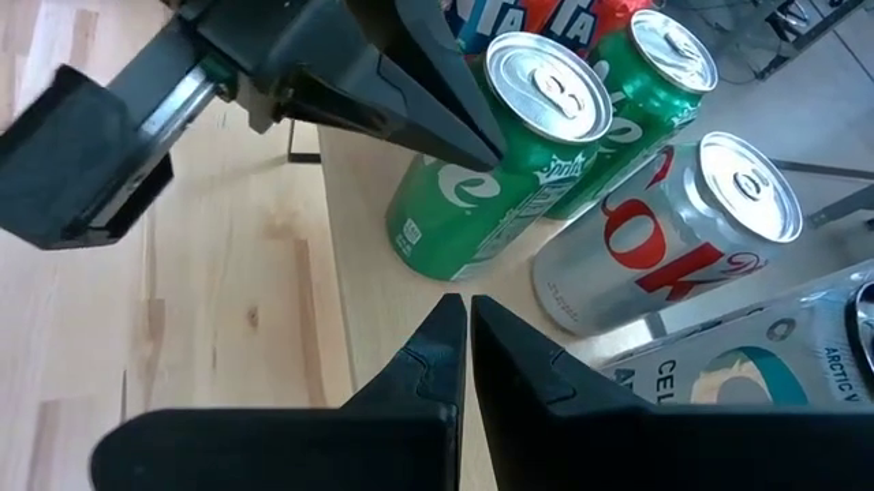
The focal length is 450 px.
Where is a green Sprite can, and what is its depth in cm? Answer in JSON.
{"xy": [459, 212], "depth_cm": 19.3}
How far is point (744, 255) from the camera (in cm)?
17.4
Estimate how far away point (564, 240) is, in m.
0.246
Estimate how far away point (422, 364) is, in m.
0.070
